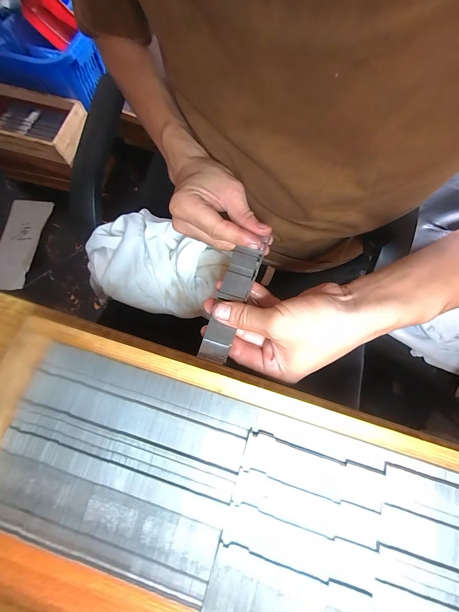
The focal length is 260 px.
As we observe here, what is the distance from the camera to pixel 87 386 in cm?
22.1

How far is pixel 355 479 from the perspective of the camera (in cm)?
19.5

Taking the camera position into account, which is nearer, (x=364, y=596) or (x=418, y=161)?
(x=364, y=596)

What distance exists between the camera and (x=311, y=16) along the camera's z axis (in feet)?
0.503

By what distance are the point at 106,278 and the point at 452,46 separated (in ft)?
1.371

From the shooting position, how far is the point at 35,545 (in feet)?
0.629

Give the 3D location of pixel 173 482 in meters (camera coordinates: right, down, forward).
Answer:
(-0.043, 0.136, 0.203)

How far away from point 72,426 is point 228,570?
157 mm

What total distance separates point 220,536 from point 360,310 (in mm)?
194

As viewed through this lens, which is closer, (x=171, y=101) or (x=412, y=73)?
(x=412, y=73)

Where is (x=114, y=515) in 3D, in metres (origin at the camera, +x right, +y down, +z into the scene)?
(-0.086, 0.156, 0.195)

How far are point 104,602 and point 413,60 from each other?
40.6 centimetres

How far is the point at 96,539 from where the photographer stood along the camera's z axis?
19.2cm

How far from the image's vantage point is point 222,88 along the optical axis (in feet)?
0.709

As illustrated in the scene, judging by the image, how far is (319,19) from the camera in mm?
153

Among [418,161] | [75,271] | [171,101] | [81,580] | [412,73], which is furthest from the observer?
[75,271]

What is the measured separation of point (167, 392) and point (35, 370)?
0.375 ft

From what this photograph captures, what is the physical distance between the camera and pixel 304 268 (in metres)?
0.394

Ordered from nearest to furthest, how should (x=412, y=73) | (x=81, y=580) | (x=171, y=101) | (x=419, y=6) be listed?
(x=419, y=6)
(x=412, y=73)
(x=81, y=580)
(x=171, y=101)

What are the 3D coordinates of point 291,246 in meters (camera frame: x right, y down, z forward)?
(0.092, -0.089, 0.393)

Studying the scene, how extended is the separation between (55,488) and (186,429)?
0.109 metres

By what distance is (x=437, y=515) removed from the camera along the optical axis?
0.189 metres

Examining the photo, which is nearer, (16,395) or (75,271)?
(16,395)
